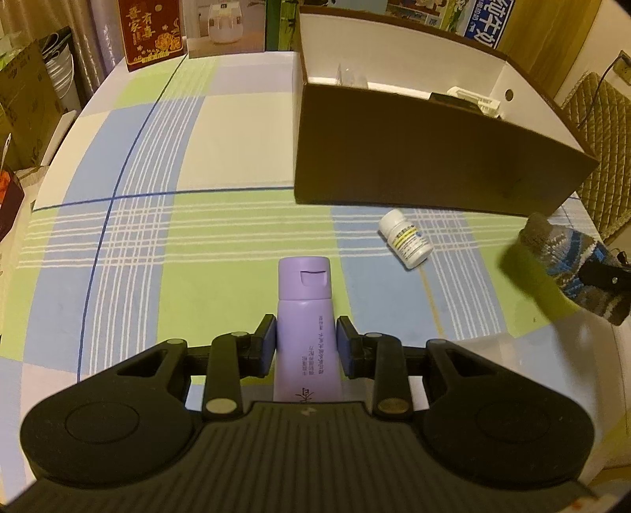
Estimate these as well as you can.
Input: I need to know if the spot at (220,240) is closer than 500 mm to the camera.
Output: yes
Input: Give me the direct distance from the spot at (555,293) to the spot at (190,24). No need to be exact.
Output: 639 mm
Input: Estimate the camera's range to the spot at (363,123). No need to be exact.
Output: 190 mm
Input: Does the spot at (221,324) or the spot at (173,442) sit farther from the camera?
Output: the spot at (221,324)
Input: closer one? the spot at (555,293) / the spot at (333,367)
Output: the spot at (333,367)
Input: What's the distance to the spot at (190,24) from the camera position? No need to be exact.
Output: 344 mm
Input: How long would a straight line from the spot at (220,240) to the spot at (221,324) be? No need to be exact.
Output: 73 mm
